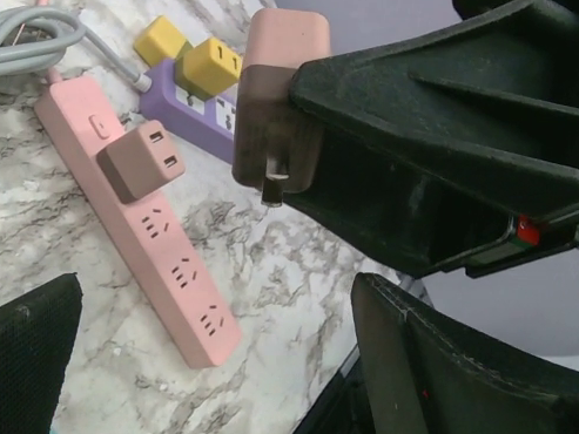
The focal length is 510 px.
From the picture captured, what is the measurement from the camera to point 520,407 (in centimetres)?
6.7

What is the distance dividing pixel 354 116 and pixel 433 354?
0.065 metres

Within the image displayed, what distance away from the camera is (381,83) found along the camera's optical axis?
14.0 cm

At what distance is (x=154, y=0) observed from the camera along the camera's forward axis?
49.3 cm

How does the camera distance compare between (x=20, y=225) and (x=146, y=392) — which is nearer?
(x=20, y=225)

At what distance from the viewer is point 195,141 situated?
0.466m

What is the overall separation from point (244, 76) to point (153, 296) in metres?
0.254

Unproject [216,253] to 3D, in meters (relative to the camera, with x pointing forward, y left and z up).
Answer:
(0.446, 0.065, -0.033)

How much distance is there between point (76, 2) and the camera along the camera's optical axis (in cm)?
40.4

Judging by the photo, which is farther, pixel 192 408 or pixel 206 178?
pixel 206 178

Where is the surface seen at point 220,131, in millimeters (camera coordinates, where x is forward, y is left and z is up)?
(458, 64, 77)

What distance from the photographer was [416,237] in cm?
19.4

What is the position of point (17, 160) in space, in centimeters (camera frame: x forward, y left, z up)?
(31.4, 17.7, 3.7)

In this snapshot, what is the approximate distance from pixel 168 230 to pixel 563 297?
22.99 inches

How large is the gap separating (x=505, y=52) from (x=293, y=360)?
383 mm

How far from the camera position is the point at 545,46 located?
163mm

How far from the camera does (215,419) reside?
0.383 m

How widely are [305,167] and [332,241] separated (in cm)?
48.3

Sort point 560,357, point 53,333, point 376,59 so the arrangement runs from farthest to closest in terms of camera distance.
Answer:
point 560,357, point 376,59, point 53,333

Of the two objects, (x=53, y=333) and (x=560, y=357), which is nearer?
(x=53, y=333)

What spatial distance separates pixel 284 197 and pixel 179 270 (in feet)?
0.676

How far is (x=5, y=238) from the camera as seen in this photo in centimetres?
29.0

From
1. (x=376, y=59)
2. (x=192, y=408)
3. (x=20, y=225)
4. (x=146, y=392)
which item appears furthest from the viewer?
(x=192, y=408)
